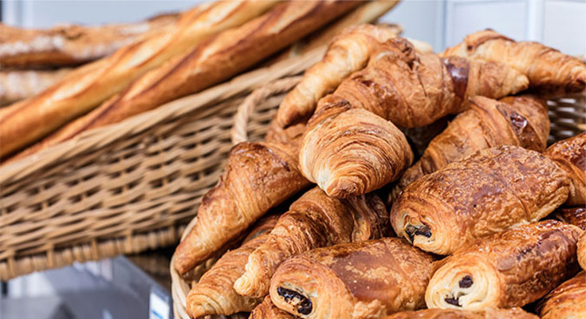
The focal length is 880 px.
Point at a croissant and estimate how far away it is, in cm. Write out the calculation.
Pixel: (393, 101)
Edges: (302, 168), (495, 63)
Apparent span = √((495 - 302)² + (168 - 63)²) = 220 px
Physical span ≈ 14.0 cm
Distance = focal length × physical span / apparent span = 880 × 14.0 / 220 = 56.0 cm
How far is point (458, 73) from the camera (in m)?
0.579
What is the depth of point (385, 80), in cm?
56.5
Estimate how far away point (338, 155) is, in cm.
49.0
